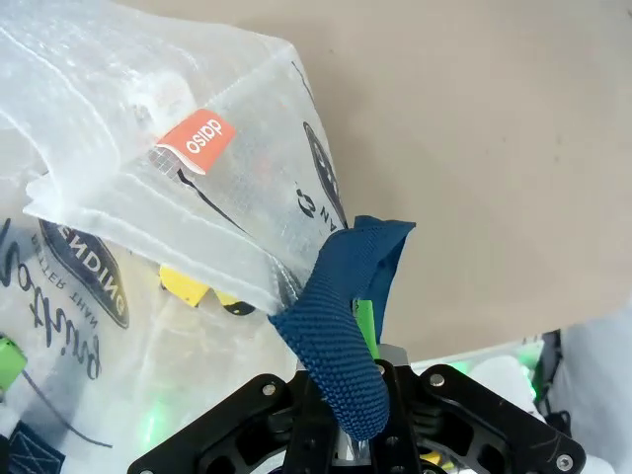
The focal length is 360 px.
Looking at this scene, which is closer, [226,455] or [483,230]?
[226,455]

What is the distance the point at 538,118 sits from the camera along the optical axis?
311 mm

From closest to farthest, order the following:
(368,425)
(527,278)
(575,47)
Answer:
1. (368,425)
2. (575,47)
3. (527,278)

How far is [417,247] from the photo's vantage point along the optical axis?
37.6cm

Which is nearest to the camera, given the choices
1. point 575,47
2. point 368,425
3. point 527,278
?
point 368,425

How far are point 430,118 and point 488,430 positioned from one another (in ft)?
1.012

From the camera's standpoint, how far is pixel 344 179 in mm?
351

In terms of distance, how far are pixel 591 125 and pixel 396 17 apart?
0.252 meters

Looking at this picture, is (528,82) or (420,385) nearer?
(420,385)

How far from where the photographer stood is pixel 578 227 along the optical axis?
0.353 meters

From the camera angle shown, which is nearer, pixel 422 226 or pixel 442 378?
pixel 442 378

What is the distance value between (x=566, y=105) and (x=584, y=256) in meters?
0.191

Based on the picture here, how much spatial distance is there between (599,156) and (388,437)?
42.8cm

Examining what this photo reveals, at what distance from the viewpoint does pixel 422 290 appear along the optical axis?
396 millimetres

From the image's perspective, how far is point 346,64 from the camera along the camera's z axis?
12.16 inches

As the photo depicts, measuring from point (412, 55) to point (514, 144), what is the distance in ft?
0.462

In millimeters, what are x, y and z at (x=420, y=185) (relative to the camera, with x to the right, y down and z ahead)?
(111, -63, 350)

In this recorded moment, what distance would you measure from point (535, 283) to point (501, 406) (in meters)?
0.376

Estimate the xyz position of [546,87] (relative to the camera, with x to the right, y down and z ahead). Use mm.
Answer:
(249, -170, 297)

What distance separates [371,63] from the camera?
30.7 centimetres

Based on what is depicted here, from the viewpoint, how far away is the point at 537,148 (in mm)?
323

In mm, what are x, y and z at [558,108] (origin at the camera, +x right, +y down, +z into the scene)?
(267, -151, 303)

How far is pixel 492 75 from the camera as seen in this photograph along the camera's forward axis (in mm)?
300
